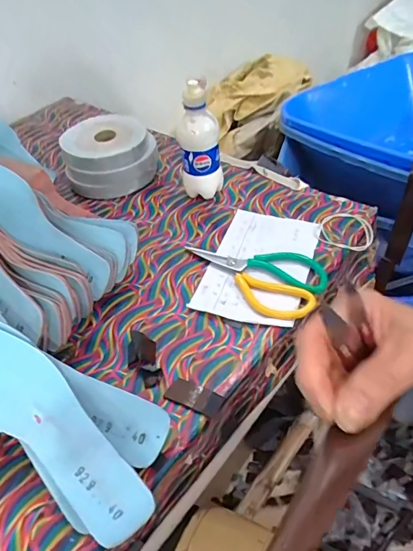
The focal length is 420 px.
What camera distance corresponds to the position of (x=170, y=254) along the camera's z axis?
579mm

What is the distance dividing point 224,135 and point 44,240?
663 millimetres

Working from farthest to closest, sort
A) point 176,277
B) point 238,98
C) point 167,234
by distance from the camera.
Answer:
point 238,98 → point 167,234 → point 176,277

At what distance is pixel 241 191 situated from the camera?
2.167 feet

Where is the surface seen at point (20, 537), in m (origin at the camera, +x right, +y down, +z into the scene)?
(-0.158, 0.222, 0.357)

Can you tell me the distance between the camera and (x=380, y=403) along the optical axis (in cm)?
21.3

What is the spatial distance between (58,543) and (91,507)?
0.04 metres

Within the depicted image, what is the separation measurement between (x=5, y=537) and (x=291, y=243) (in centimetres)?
46.2

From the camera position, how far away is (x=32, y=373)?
373mm

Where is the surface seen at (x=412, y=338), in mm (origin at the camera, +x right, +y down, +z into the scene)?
(114, 35, 233)

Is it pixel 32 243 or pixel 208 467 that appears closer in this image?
pixel 208 467

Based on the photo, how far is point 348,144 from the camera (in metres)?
0.71

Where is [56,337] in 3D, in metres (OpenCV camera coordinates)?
(-0.154, 0.063, 0.433)

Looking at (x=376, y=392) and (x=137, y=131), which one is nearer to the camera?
(x=376, y=392)

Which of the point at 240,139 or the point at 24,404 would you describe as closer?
the point at 24,404

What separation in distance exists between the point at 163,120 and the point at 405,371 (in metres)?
1.16

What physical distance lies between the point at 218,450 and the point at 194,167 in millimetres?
379

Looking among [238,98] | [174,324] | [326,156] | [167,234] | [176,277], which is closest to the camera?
[174,324]

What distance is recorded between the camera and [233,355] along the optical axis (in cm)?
46.2

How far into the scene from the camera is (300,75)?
1060 mm

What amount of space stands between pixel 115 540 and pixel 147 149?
526 mm

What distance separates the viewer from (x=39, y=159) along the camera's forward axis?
0.76m

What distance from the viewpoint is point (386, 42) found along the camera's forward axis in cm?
168.2
